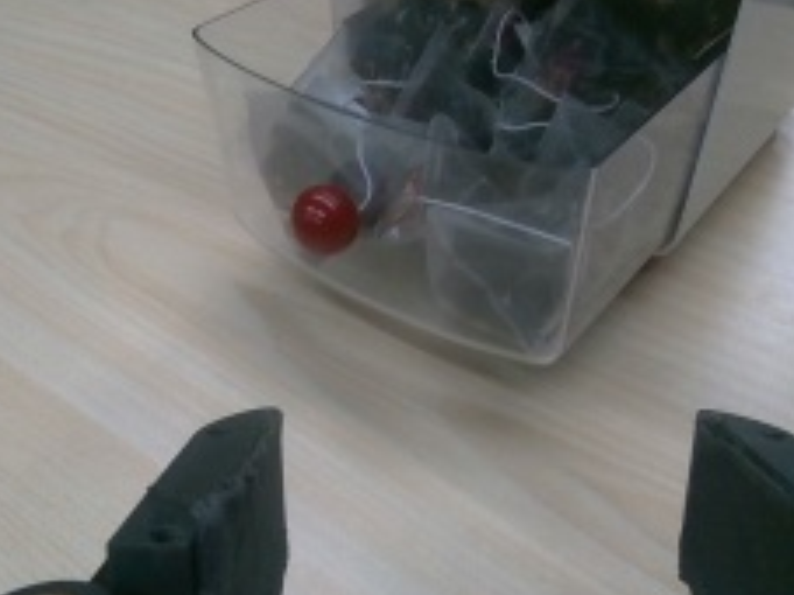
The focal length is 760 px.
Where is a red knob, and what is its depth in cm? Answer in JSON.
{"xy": [327, 211], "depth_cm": 18.4}
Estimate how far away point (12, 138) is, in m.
0.327
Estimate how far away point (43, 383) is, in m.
0.232
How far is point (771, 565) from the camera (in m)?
0.081
